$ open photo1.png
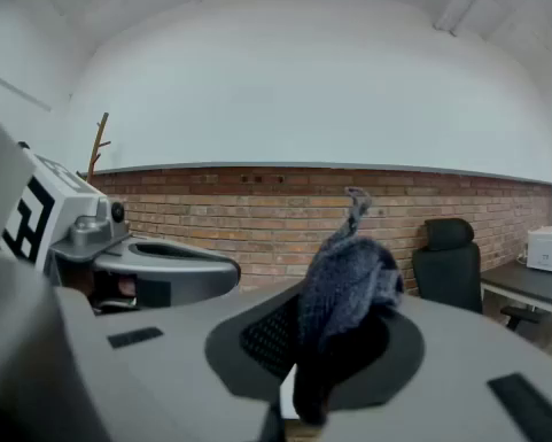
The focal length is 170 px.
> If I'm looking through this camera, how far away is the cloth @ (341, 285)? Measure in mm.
Approximately 69 millimetres.
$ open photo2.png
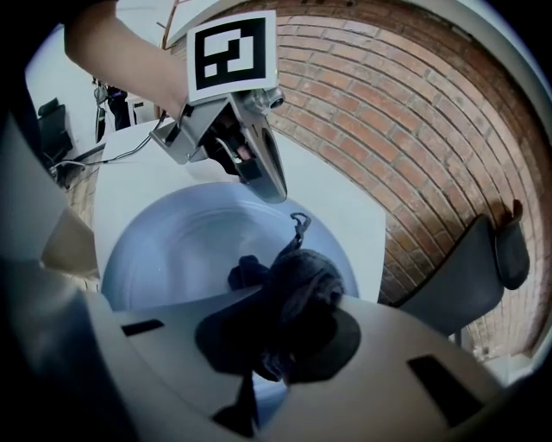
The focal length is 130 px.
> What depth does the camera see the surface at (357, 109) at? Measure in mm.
Roughly 300 millimetres from the viewpoint.
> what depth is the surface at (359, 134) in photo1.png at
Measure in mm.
I'd say 674 millimetres.
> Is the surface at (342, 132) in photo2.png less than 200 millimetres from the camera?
No
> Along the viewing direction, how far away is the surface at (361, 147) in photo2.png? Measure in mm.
It's 352 millimetres away.
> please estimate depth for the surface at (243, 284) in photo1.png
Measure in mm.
I'd estimate 936 millimetres.
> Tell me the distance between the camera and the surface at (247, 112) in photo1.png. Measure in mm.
762 millimetres, roughly.
